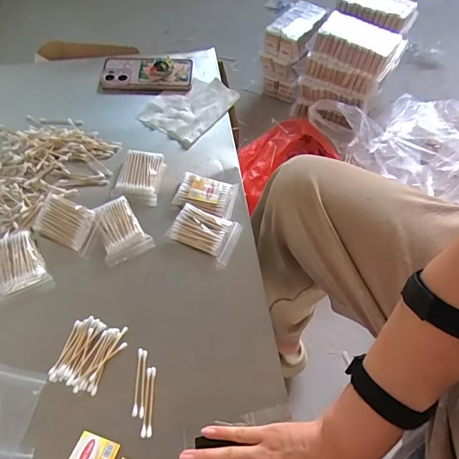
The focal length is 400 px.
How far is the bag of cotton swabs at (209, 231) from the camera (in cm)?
55.0
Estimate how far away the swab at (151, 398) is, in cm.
44.4
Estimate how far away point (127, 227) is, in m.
0.537
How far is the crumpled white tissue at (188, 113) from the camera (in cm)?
67.8
